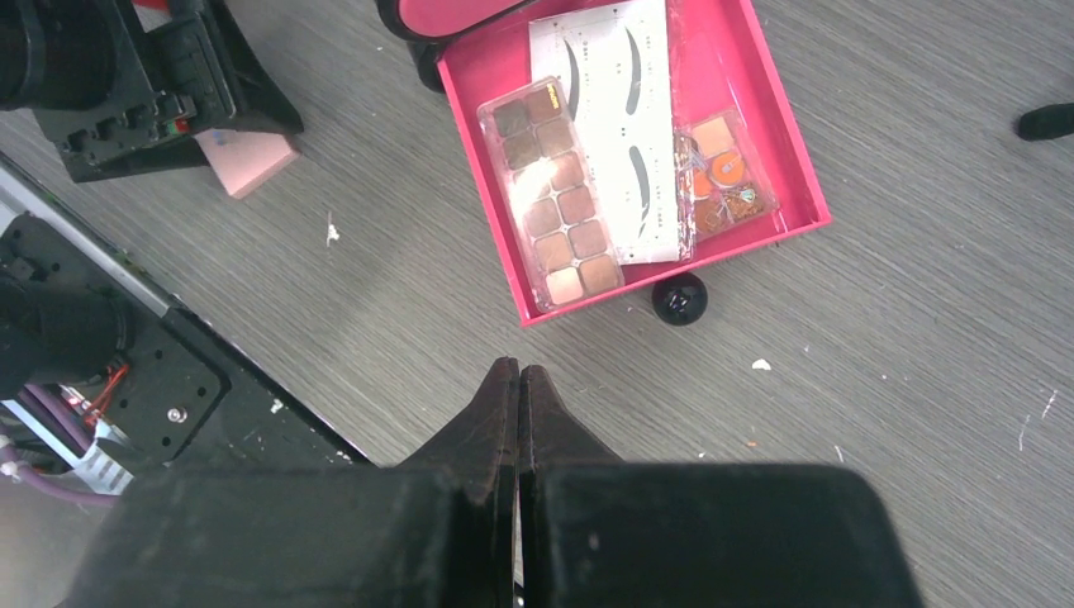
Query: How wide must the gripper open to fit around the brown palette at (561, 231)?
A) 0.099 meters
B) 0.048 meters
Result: B)
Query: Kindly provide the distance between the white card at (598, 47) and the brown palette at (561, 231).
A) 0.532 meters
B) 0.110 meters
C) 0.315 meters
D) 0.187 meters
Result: B)
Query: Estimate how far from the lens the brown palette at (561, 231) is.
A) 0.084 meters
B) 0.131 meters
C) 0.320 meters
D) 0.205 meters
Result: C)
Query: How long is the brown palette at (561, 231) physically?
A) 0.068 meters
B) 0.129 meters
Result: B)
